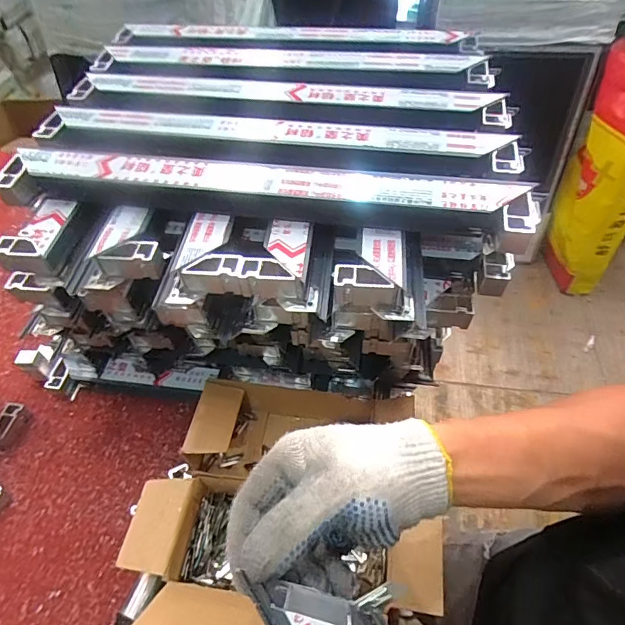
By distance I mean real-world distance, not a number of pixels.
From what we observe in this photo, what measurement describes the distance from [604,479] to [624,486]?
16mm

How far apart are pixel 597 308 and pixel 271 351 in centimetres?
117.9

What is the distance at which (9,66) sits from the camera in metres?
1.52

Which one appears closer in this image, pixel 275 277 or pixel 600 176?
pixel 275 277

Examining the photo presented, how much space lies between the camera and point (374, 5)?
100.1cm

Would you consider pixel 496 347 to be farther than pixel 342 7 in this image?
Yes

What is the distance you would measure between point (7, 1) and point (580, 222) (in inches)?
69.33

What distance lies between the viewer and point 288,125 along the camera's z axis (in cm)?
43.7

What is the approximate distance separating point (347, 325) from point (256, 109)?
236 millimetres

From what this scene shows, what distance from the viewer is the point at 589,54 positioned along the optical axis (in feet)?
2.73

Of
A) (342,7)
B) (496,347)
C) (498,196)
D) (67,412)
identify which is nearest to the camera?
(498,196)

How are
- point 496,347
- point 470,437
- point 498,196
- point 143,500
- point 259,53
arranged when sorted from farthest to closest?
point 496,347 → point 259,53 → point 143,500 → point 498,196 → point 470,437

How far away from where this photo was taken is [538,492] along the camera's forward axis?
31.1 cm

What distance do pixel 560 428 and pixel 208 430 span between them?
347mm

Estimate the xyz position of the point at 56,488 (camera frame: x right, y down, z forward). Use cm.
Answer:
(-29.7, 20.4, 51.7)

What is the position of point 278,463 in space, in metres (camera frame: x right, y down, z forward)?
(-0.022, 0.099, 0.292)

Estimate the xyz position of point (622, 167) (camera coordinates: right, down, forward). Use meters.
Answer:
(0.689, -0.321, 0.991)

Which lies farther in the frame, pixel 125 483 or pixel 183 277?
pixel 125 483

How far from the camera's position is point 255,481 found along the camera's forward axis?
0.948ft

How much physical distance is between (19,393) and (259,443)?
327 mm

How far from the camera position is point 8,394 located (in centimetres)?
58.3

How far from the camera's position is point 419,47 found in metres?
0.48

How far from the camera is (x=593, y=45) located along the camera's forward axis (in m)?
0.81
